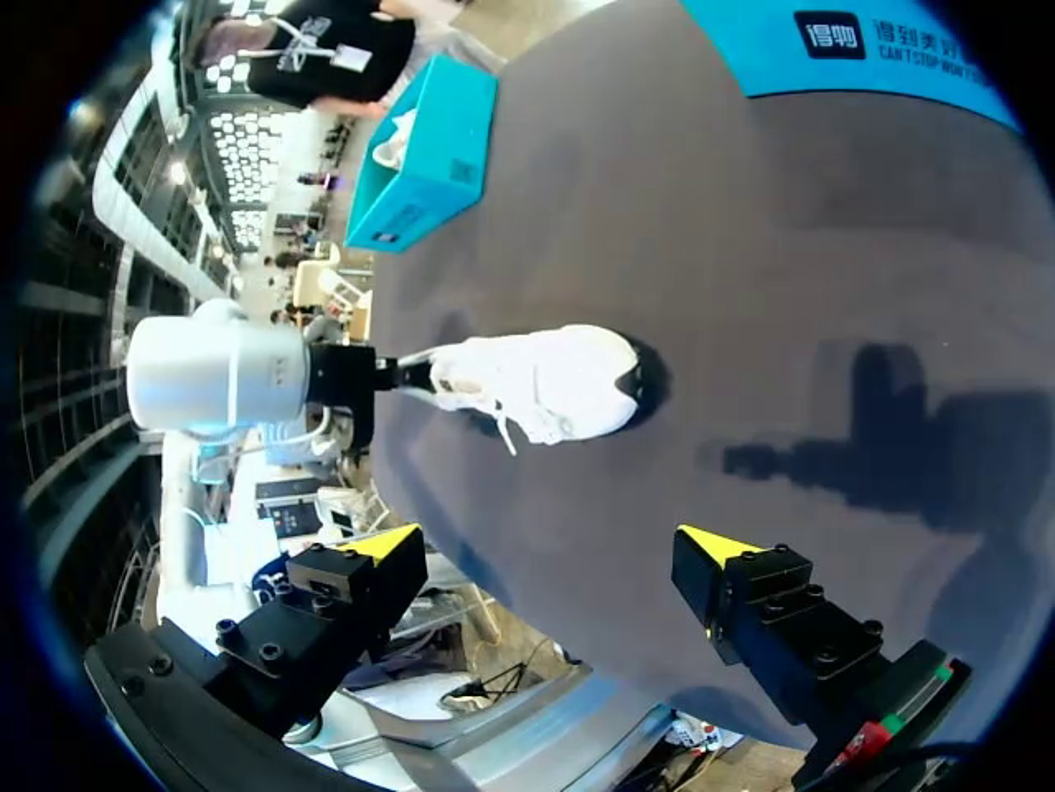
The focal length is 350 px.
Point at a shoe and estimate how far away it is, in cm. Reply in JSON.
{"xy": [544, 381], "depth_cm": 28.1}
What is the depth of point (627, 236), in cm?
29.9
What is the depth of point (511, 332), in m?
0.427
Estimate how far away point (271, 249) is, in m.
5.293
